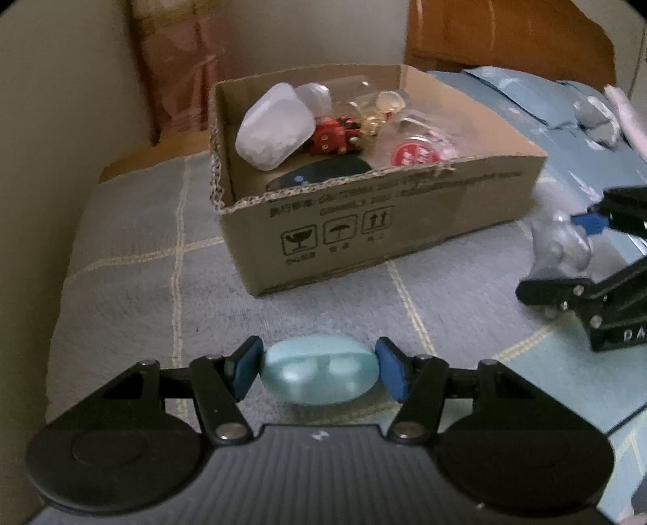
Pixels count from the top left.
For this image, is the camera closer to the spot at (93, 127) or not, when compared with the spot at (99, 302)?
(a) No
(b) Yes
a
Estimate the distance between the camera and the spot at (535, 377).
(a) 0.593m
(b) 0.300m
(c) 0.152m
c
Give the 3D distance separating the spot at (258, 298) and the spot at (535, 377).
(a) 0.194m
(b) 0.591m
(c) 0.407m
(d) 0.281m
a
Given the spot at (258, 298) and the spot at (255, 221), return the one closer to the camera.
(a) the spot at (255, 221)
(b) the spot at (258, 298)
a
